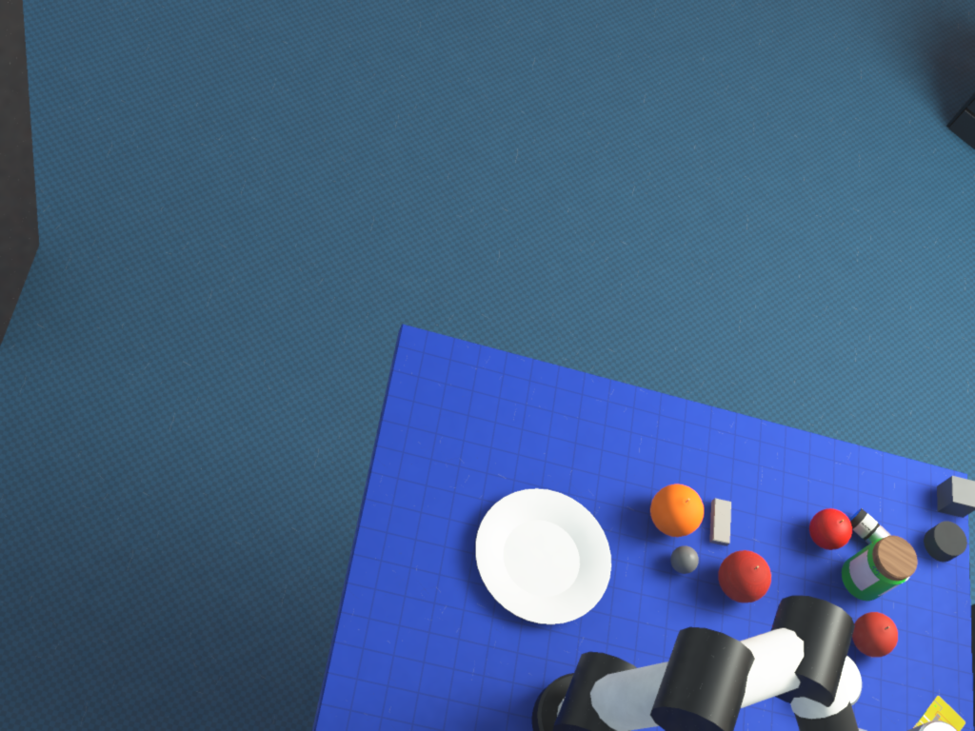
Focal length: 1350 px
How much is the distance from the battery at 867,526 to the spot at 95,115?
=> Roughly 1.80 metres
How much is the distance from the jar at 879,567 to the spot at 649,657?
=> Roughly 0.35 metres
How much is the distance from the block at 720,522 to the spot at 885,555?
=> Roughly 0.24 metres
